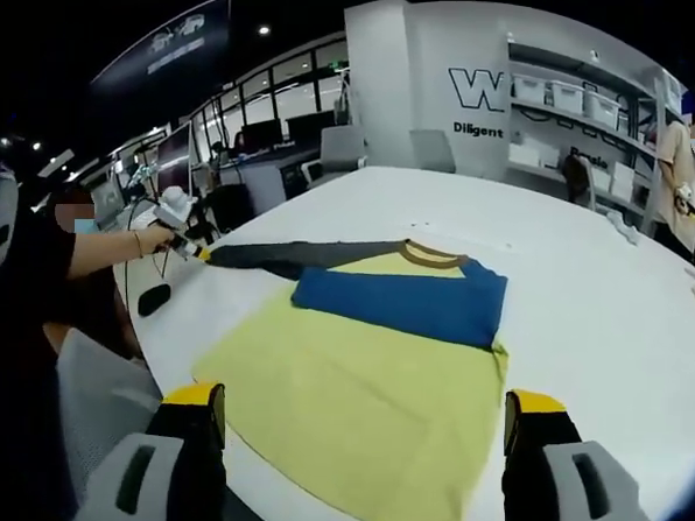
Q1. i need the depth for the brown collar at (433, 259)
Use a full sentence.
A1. From the viewpoint of this photo, the brown collar at (433, 259) is 430 millimeters away.

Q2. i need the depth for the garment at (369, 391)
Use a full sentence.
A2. From the viewpoint of this photo, the garment at (369, 391) is 240 millimeters away.

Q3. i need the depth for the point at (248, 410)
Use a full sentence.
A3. From the viewpoint of this photo, the point at (248, 410) is 228 millimeters away.

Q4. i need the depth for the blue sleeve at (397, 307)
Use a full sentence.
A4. From the viewpoint of this photo, the blue sleeve at (397, 307) is 342 millimeters away.

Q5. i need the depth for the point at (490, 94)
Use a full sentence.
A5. From the viewpoint of this photo, the point at (490, 94) is 1740 millimeters away.

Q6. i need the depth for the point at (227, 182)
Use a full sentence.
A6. From the viewpoint of this photo, the point at (227, 182) is 2470 millimeters away.

